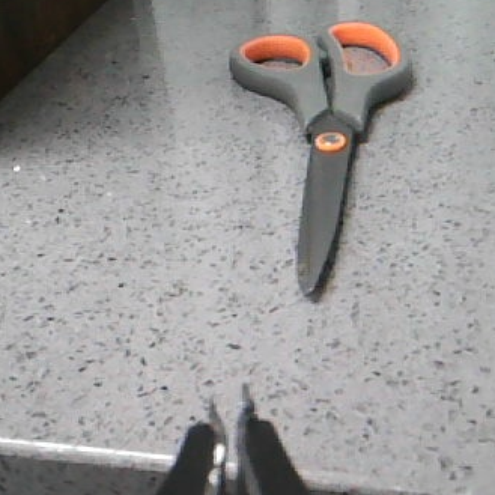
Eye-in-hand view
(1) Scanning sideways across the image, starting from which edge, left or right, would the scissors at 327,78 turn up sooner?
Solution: right
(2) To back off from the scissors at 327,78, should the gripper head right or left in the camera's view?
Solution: left
